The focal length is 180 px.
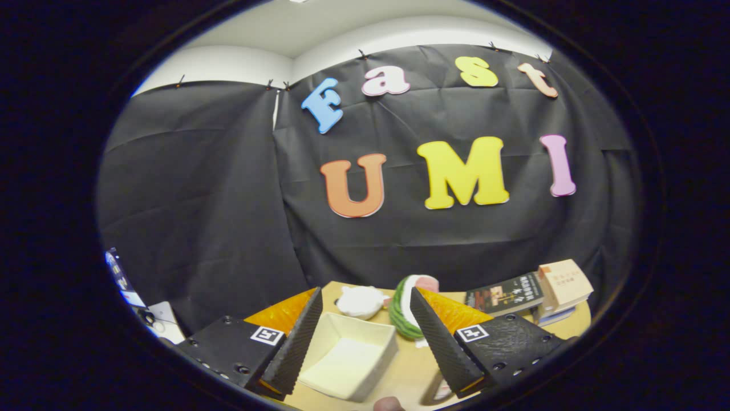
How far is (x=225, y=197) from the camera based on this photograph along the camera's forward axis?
2.332ft

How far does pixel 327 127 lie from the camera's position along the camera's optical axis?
2.883 ft

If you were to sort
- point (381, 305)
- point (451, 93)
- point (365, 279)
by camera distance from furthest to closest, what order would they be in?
point (365, 279) > point (451, 93) > point (381, 305)

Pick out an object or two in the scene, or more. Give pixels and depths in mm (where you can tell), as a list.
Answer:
- screen [122,278]
- cream storage box [327,327]: 386 mm
- dark book [505,294]: 394 mm
- wooden table [410,370]

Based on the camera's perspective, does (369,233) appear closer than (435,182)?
No

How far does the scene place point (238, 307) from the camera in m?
0.620

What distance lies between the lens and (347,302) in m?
0.506

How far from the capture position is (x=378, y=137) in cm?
78.2

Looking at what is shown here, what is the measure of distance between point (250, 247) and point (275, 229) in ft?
0.631

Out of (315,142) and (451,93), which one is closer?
(451,93)

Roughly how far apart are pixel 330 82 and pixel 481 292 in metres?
1.383

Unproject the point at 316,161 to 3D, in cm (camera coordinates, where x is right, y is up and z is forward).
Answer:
(-29.1, 29.0, 93.0)

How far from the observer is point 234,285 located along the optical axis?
65.4 centimetres

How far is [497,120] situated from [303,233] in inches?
45.95

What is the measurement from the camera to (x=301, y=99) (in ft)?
2.994

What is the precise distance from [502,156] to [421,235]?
519 mm

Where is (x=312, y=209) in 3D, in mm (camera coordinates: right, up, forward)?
(-304, -4, 930)

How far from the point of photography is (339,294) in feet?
2.353
